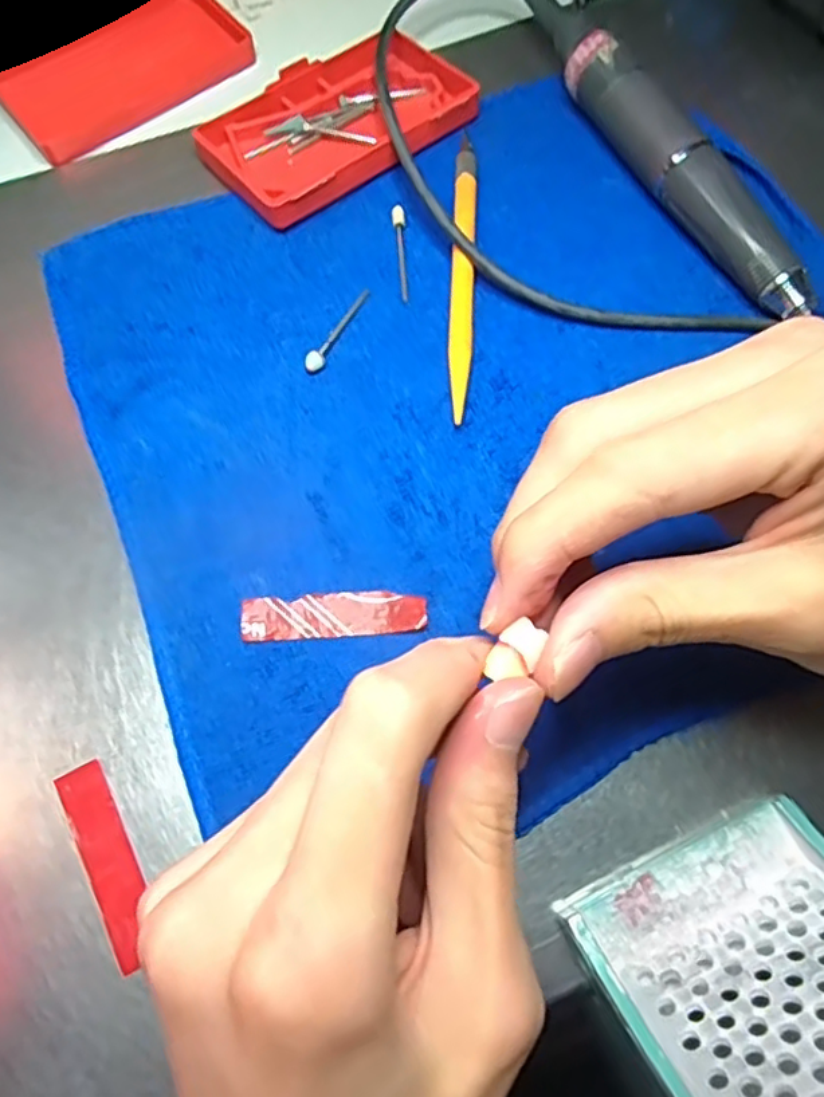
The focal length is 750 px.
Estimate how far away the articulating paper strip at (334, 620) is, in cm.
24.1
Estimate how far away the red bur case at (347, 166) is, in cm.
31.7
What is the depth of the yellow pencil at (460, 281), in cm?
28.9
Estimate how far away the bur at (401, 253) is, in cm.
29.5
